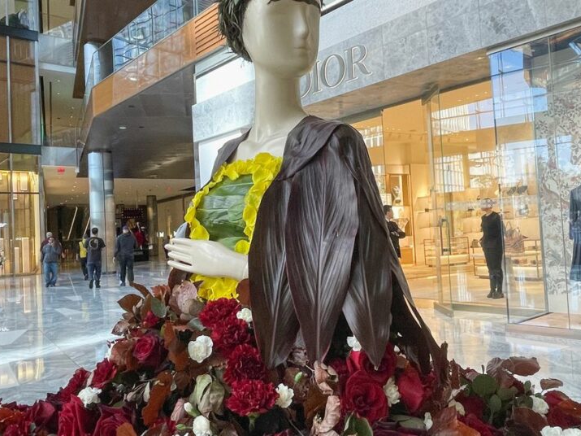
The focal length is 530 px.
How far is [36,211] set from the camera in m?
20.1

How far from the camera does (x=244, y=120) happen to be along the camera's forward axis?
348 inches

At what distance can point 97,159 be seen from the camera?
58.6 ft

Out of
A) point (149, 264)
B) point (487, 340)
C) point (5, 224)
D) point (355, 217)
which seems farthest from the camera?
point (149, 264)

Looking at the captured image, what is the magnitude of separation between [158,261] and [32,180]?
7.52 m

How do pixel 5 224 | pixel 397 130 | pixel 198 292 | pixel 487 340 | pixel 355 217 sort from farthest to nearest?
pixel 5 224 > pixel 397 130 > pixel 487 340 > pixel 198 292 > pixel 355 217

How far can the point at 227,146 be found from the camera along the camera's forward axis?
5.21ft

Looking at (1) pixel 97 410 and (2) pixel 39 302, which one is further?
(2) pixel 39 302

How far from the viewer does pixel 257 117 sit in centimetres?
150

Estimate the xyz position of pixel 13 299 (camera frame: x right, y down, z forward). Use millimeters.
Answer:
(-5854, 1724, 10936)

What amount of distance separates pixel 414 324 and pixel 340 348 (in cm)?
16

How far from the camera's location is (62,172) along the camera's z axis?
70.4ft

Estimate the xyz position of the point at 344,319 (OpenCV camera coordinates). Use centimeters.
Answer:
(11, 21, 110)

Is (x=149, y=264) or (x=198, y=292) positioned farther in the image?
(x=149, y=264)

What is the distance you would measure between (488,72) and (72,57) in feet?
60.9

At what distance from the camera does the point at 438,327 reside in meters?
6.37

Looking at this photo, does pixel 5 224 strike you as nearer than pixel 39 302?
No

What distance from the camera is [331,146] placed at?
1151 millimetres

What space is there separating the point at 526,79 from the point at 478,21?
886mm

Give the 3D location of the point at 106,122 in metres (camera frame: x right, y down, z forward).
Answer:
(-4.95, -2.57, 14.03)

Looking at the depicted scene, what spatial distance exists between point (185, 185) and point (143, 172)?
4706 millimetres

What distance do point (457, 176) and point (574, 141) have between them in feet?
6.22

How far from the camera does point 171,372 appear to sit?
3.77 ft
